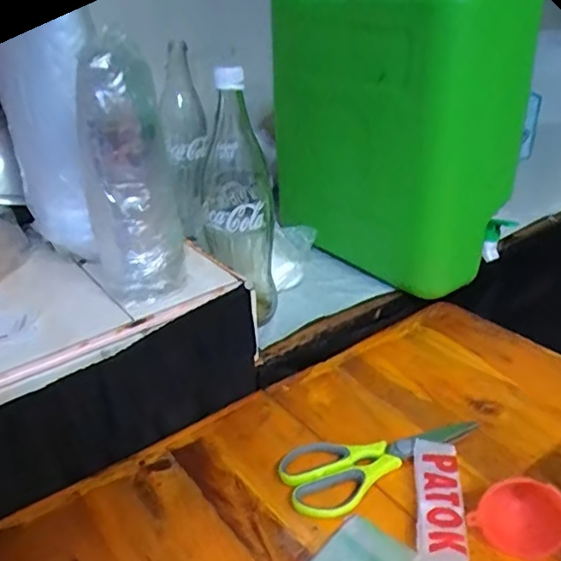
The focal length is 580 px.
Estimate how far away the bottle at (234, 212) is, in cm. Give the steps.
Edge pixels: (221, 67), (260, 325)
Real span: about 28.1 cm
Span in pixels = sqrt((260 - 221)^2 + (325 - 67)^2) = 261 px
Distance = focal length * real span / span in pixels = 580 * 28.1 / 261 = 62.4 cm
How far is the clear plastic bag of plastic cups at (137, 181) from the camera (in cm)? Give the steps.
Edge pixels: (100, 33), (153, 300)
Real span: about 23.7 cm
Span in pixels = sqrt((153 - 100)^2 + (300 - 33)^2) = 272 px
Distance = focal length * real span / span in pixels = 580 * 23.7 / 272 = 50.5 cm
